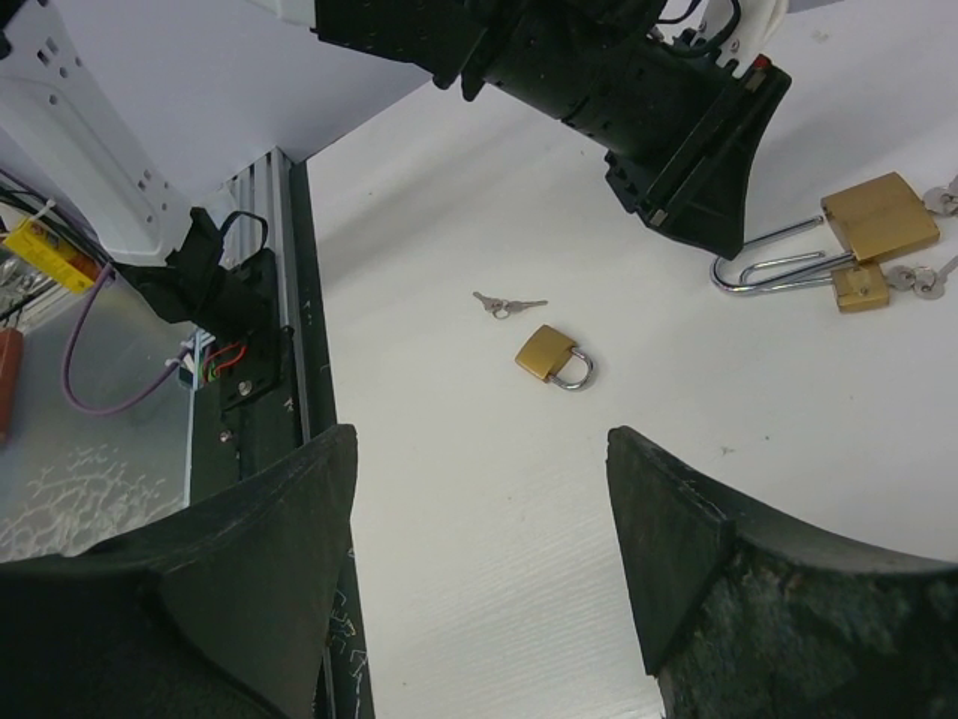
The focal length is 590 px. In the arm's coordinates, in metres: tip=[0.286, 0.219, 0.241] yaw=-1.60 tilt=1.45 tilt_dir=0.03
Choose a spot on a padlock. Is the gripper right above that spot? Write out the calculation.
Padlock: at (547, 352)
Going straight down, the gripper lands at: (660, 601)
Gap right in the picture ≈ -0.052 m
Gap up in the picture ≈ 0.173 m
Picture right, in the arm's axes = (cos(yaw), sin(yaw)) = (cos(-1.60), sin(-1.60)) = (-0.029, -1.000)
Picture up, in the arm's axes = (-sin(yaw), cos(yaw)) = (1.000, -0.029)
Move = gap right × picture right + gap up × picture up = -0.052 × (-0.029, -1.000) + 0.173 × (1.000, -0.029) = (0.175, 0.047) m
New position = tip + move = (0.286, 0.219) + (0.175, 0.047) = (0.461, 0.266) m
Distance to move = √(0.175² + 0.047²) = 0.181 m
Lined up (within 0.02 m)? 0.181 ≥ 0.02, so no
